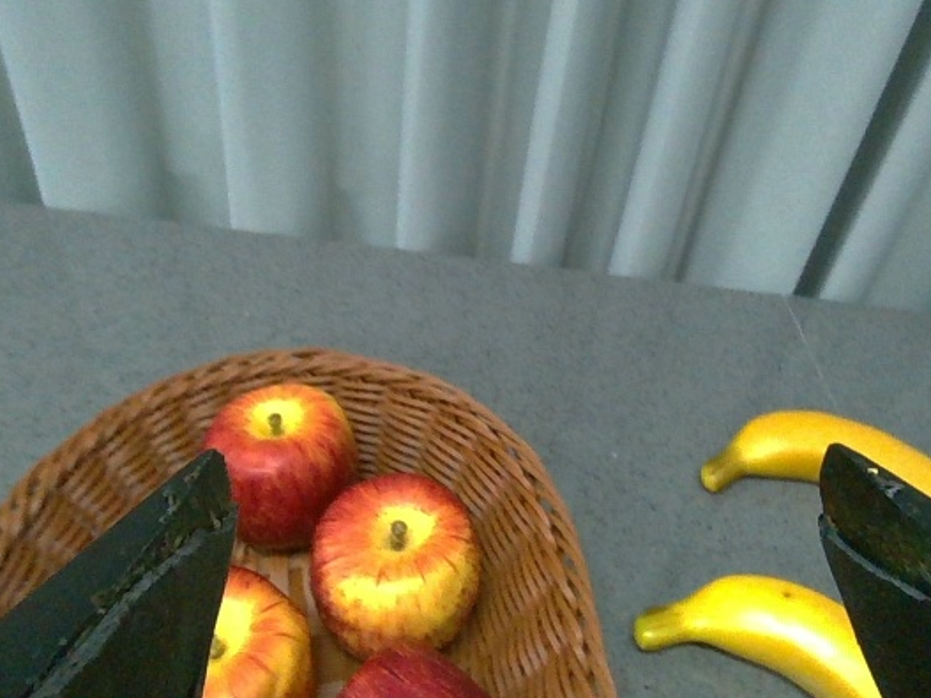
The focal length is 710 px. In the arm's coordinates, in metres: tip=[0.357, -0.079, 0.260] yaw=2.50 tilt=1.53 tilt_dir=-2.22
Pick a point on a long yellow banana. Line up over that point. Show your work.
Long yellow banana: at (776, 624)
Where the gripper would land: below the picture
Offset right in the picture: about 0.160 m
Offset up in the picture: about 0.113 m
Picture right, in the arm's axes = (cos(yaw), sin(yaw)) = (cos(2.50), sin(2.50)) = (-0.801, 0.598)
Picture up, in the arm's axes = (-sin(yaw), cos(yaw)) = (-0.598, -0.801)
Move = offset right * picture right + offset up * picture up = 0.160 * (-0.801, 0.598) + 0.113 * (-0.598, -0.801) = (-0.196, 0.005) m
New position = tip + move = (0.357, -0.079) + (-0.196, 0.005) = (0.161, -0.074) m
Distance to move = sqrt((-0.196)^2 + 0.005^2) = 0.196 m
Lined up before the move (within 0.02 m)? 0.196 >= 0.02, so no
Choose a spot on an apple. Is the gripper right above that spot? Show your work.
Apple: at (396, 550)
Where the gripper would land: below the picture
Offset right in the picture: about -0.012 m
Offset up in the picture: about 0.107 m
Picture right, in the arm's axes = (cos(yaw), sin(yaw)) = (cos(2.50), sin(2.50)) = (-0.801, 0.598)
Picture up, in the arm's axes = (-sin(yaw), cos(yaw)) = (-0.598, -0.801)
Move = offset right * picture right + offset up * picture up = -0.012 * (-0.801, 0.598) + 0.107 * (-0.598, -0.801) = (-0.054, -0.093) m
New position = tip + move = (0.357, -0.079) + (-0.054, -0.093) = (0.303, -0.172) m
Distance to move = sqrt((-0.054)^2 + (-0.093)^2) = 0.108 m
Lined up (within 0.02 m)? 0.108 >= 0.02, so no
